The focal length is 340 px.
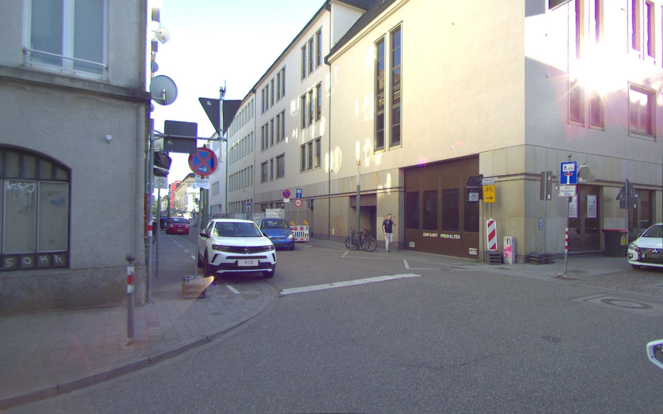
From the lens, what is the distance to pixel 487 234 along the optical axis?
1233 centimetres

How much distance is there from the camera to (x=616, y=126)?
1442 cm

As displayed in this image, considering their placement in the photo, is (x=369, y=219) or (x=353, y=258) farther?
(x=369, y=219)

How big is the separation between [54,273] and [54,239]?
588 mm

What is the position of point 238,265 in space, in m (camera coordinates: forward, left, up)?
(8.26, 2.33, -1.31)

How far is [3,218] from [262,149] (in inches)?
1300

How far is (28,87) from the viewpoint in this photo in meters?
5.30

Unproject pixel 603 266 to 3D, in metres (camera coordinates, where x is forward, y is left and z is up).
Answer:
(10.80, -8.56, -1.75)

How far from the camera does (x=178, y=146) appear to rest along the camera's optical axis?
6.48m

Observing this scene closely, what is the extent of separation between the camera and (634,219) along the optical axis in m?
15.3

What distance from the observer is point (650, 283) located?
8046 millimetres

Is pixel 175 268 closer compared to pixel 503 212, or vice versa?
pixel 175 268

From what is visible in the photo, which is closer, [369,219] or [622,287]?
[622,287]

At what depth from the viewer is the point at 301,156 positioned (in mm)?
28608

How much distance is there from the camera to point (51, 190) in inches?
222

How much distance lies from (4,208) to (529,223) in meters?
13.8

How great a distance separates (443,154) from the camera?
1483 centimetres

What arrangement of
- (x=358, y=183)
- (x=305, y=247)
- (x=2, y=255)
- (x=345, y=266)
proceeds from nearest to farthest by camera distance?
(x=2, y=255) < (x=345, y=266) < (x=305, y=247) < (x=358, y=183)

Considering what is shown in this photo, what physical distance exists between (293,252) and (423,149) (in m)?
7.55

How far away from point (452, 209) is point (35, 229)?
1195 centimetres

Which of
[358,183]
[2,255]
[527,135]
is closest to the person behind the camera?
[2,255]

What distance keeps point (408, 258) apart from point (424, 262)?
3.13 feet

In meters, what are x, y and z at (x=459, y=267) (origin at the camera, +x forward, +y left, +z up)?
(10.20, -3.77, -1.67)
